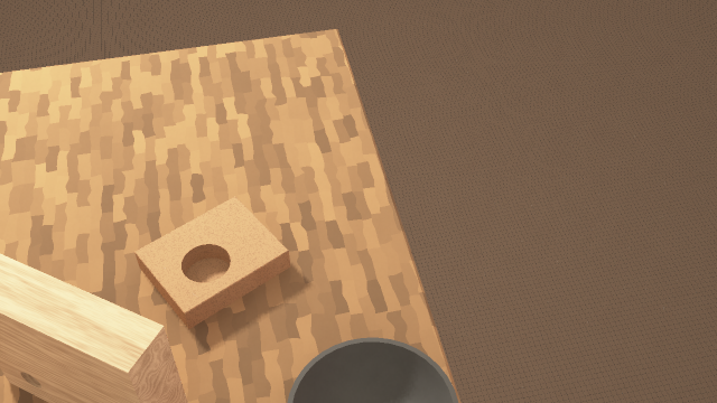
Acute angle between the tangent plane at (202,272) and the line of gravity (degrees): 90
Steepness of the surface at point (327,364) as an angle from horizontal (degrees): 65
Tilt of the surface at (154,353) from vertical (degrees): 0
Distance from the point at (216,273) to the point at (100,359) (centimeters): 15.4
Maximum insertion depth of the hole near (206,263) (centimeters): 1.4
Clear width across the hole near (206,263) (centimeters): 3.2
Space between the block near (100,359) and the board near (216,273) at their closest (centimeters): 4.9
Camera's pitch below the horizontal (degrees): 47
